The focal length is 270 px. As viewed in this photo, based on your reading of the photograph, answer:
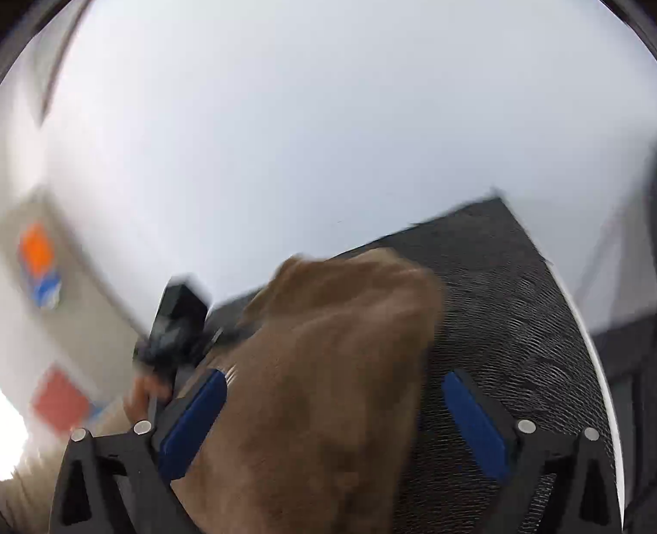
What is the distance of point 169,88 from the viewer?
405 mm

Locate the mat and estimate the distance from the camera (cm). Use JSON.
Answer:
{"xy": [503, 313], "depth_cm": 20.5}

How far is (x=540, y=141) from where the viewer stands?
303mm

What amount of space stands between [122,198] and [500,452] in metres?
0.95

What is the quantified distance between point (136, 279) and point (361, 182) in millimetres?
920

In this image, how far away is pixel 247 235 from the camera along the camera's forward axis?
60.0cm

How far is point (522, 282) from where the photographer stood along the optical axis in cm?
21.4

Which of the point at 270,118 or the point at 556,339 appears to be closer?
the point at 556,339

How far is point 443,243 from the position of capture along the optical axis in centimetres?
35.1

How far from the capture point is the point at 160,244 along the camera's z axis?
0.70 m

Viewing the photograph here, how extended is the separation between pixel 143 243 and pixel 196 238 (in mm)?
263

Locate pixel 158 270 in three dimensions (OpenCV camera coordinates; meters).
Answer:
(-0.577, 0.001, 0.775)

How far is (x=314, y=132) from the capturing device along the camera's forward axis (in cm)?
42.4

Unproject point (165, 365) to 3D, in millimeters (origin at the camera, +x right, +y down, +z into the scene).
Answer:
(-213, 123, 281)

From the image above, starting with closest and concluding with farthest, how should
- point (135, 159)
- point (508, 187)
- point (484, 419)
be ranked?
point (484, 419), point (508, 187), point (135, 159)

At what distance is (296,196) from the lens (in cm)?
51.1

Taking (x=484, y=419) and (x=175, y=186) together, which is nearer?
(x=484, y=419)

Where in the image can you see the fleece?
(314, 377)

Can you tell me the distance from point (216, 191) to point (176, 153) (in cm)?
14.6
